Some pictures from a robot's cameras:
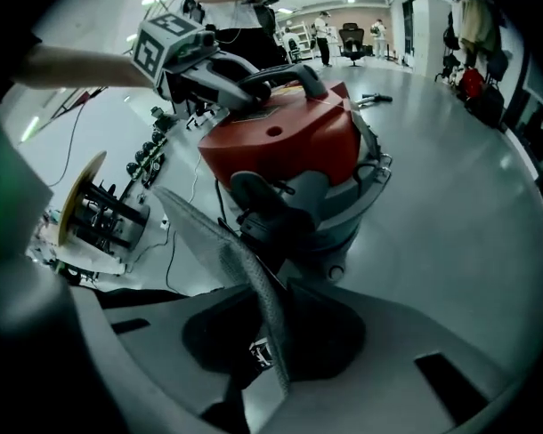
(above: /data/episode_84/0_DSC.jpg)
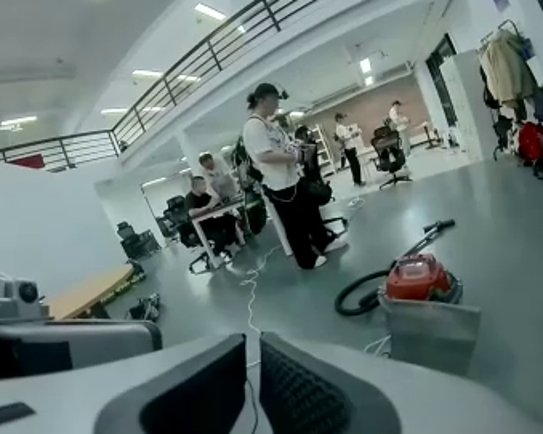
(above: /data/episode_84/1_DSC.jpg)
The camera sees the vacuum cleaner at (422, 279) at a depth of 78 cm.
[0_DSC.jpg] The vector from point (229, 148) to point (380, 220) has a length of 55 cm.
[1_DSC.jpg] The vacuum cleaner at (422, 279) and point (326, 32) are 372 cm apart.
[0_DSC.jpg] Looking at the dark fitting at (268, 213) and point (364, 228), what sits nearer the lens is the dark fitting at (268, 213).
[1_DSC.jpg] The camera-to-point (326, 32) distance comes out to 305 cm.
